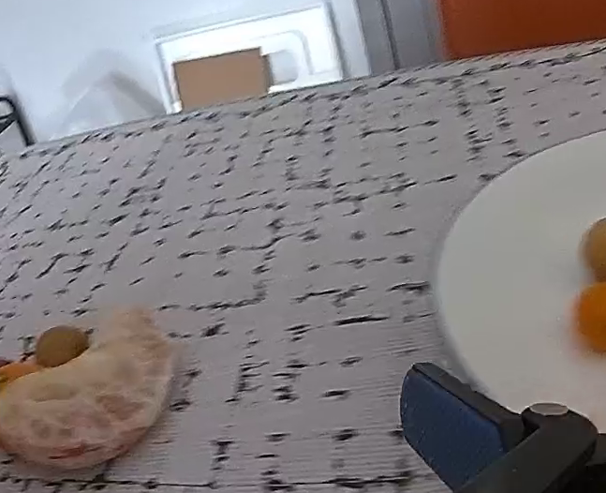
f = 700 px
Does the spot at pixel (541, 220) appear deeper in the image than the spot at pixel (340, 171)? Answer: Nope
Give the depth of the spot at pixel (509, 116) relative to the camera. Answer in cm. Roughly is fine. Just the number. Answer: 41
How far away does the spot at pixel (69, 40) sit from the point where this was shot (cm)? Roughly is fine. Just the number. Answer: 179
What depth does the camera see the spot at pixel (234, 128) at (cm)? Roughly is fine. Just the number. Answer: 51
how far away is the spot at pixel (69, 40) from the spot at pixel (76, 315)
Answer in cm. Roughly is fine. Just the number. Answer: 166
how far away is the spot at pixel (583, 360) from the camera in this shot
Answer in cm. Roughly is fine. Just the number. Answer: 23
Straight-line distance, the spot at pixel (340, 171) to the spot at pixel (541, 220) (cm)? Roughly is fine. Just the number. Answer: 15
